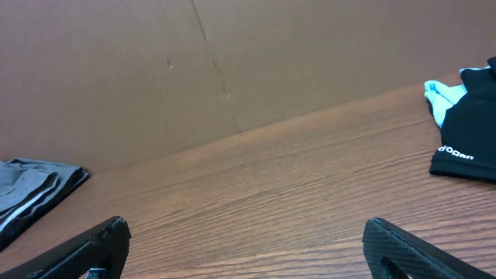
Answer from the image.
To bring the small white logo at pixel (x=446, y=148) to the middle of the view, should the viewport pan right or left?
right
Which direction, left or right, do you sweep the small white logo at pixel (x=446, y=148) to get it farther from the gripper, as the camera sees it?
right
